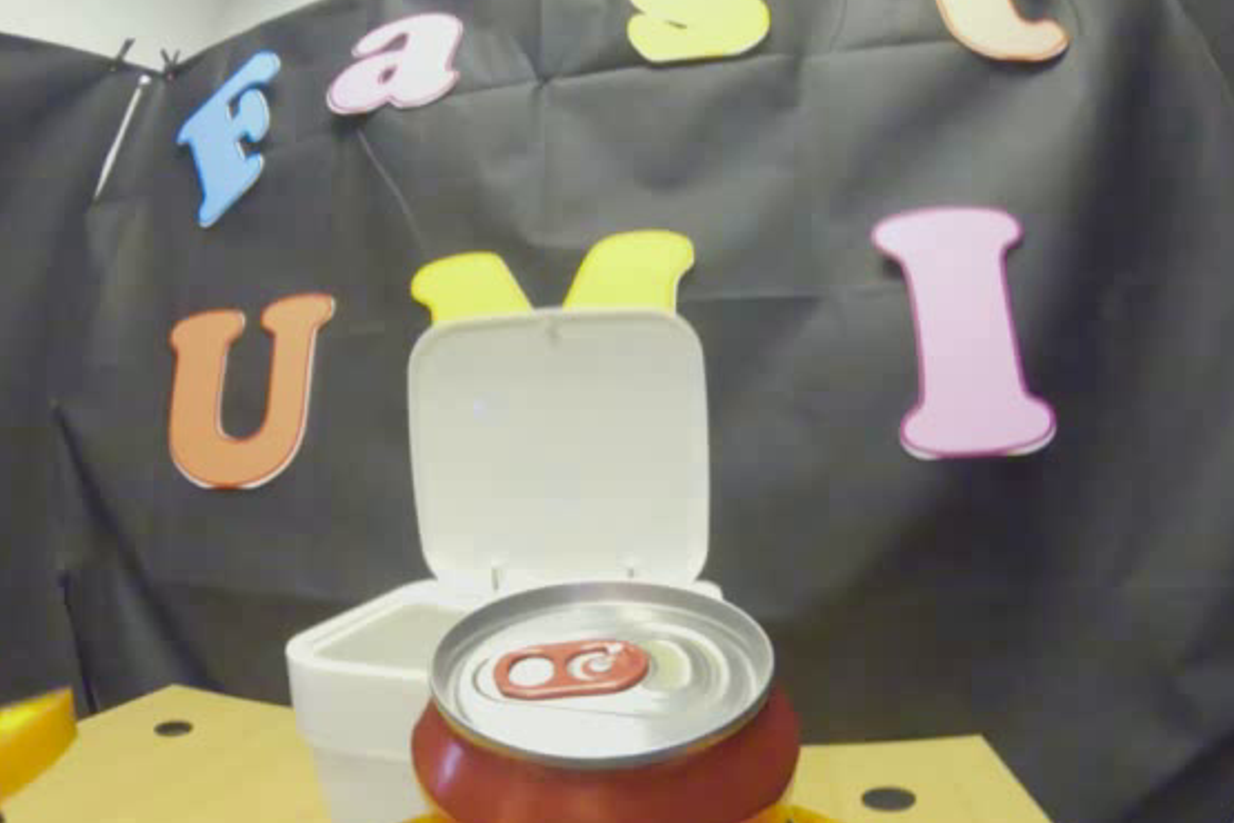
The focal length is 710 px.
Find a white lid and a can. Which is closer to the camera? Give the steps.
White lid: at (561, 388), depth ≈ 44.7 cm
Can: at (601, 744), depth ≈ 9.3 cm
Depths: 9.3 < 44.7
Answer: can
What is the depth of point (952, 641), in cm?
71.6
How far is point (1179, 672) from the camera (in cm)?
61.4
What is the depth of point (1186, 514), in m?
0.609
